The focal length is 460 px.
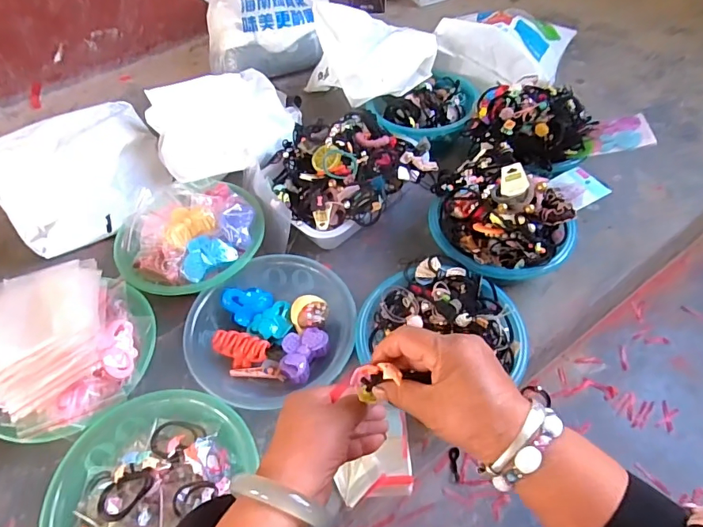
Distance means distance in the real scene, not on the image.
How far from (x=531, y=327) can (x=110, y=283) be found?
643 millimetres

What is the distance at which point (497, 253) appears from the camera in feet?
2.357

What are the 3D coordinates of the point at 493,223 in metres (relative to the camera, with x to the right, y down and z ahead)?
(0.213, -0.060, 0.696)

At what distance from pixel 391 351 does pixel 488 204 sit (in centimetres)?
45.0

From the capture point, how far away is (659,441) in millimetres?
802

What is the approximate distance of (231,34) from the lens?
109.6cm

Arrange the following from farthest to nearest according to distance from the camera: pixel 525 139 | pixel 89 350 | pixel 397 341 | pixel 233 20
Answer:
pixel 233 20
pixel 525 139
pixel 89 350
pixel 397 341

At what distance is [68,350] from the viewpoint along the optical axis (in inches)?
22.03

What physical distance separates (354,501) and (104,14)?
122.9 cm

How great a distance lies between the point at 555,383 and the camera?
858 mm

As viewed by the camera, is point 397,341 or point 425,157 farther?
point 425,157

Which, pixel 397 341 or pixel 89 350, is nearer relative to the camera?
pixel 397 341

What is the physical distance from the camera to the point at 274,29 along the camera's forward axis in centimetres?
108.5

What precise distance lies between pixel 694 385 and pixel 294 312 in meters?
0.749

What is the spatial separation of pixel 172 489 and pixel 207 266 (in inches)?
12.26

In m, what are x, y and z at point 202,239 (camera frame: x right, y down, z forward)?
(-0.232, -0.038, 0.723)

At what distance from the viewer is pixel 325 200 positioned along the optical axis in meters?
0.750

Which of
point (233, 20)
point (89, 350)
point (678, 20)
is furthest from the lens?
point (678, 20)

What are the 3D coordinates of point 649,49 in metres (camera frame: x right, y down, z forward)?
(0.773, -0.556, 1.205)

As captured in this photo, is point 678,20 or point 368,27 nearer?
point 368,27

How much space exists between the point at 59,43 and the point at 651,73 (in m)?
1.429

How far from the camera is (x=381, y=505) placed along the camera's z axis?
0.742 m

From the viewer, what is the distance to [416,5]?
4.584ft
